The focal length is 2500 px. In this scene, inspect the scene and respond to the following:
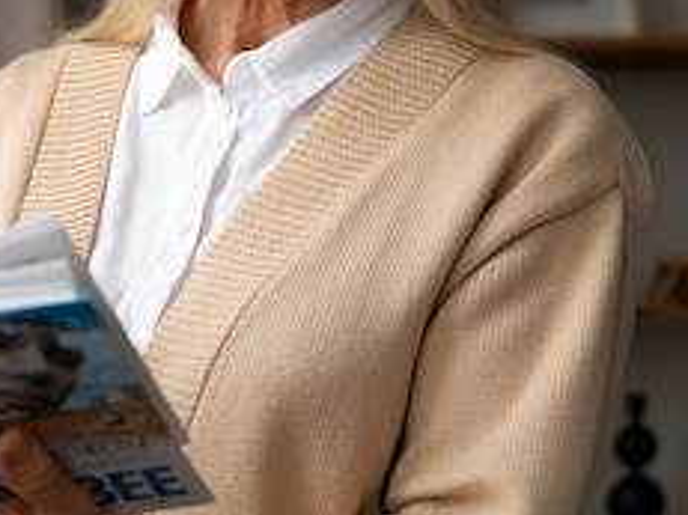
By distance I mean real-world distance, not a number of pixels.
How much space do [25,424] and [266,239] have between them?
0.36 m

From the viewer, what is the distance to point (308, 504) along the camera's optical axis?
1609 millimetres

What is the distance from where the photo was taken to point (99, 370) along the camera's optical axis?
4.10 feet

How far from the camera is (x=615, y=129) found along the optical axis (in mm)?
1688

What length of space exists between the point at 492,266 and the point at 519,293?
0.02 m

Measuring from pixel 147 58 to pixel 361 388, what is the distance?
33cm

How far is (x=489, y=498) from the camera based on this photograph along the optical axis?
62.4 inches

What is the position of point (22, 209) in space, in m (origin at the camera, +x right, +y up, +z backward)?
(-0.22, 0.03, -1.73)

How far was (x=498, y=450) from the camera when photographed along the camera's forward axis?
5.21 ft

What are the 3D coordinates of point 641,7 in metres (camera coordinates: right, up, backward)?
(0.49, 0.41, -4.09)

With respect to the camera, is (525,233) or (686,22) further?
(686,22)

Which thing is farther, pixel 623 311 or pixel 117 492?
pixel 623 311

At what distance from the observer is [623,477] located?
3955mm

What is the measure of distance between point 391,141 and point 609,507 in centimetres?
235

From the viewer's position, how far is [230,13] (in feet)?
5.79

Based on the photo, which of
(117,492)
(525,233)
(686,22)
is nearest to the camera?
(117,492)

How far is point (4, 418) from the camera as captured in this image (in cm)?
130

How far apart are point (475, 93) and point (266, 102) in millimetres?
145

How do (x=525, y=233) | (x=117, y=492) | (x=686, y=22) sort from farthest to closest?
1. (x=686, y=22)
2. (x=525, y=233)
3. (x=117, y=492)

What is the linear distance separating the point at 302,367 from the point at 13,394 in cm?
35

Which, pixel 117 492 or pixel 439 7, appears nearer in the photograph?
pixel 117 492

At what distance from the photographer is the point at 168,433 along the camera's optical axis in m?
1.29

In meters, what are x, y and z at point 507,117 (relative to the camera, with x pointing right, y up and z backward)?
(0.11, 0.09, -1.66)
